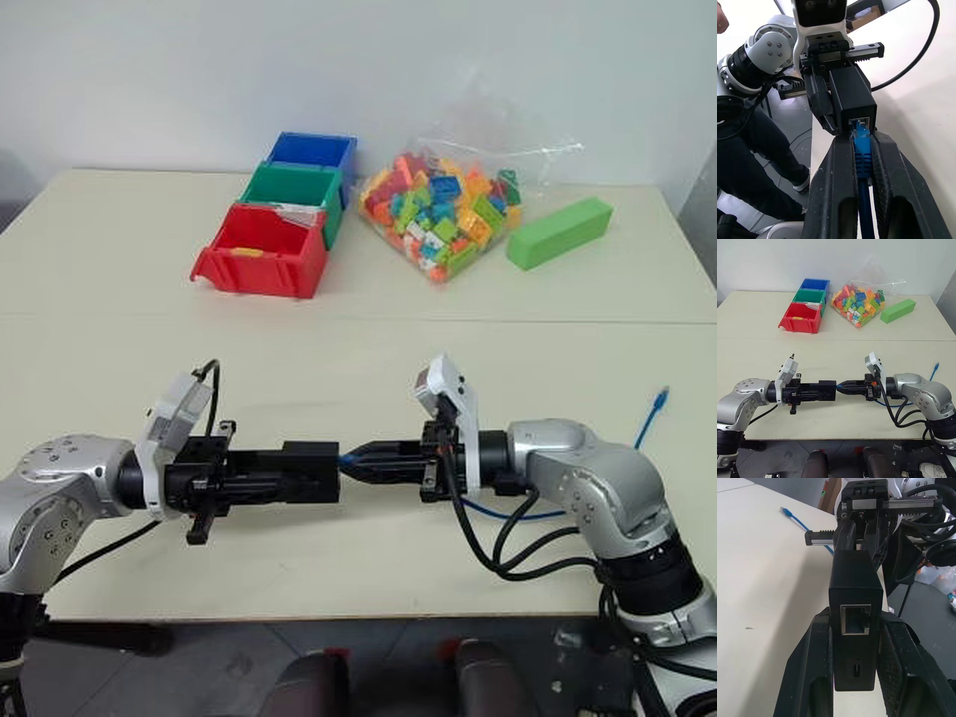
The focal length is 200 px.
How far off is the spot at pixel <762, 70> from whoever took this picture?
25.3 cm
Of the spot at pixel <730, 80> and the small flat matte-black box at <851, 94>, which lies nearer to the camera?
the small flat matte-black box at <851, 94>
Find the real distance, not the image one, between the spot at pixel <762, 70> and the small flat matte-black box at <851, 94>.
18.8 cm
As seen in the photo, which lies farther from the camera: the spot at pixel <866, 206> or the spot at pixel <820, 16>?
the spot at pixel <820, 16>
